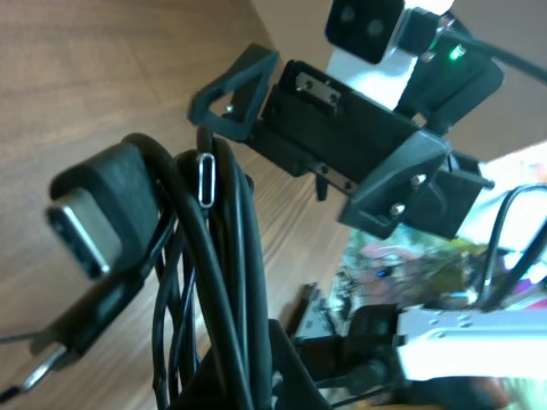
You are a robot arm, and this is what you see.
Prompt: distance from camera to pixel (350, 169)?
Response: 245 millimetres

Prompt: I want to know how far pixel (377, 208) is from the camera.
Response: 207 millimetres

Prompt: Which is nearer to the camera, would you say: pixel (18, 43) or pixel (426, 27)?
Response: pixel (426, 27)

Prompt: How much further from the lens than pixel (351, 74) is pixel (49, 264)?
Response: 53 millimetres

Prompt: how far apart pixel (489, 175) and pixel (18, 43)
Response: 424 millimetres

Prompt: Along the viewing direction, how far away is pixel (489, 175)?
Response: 296 millimetres

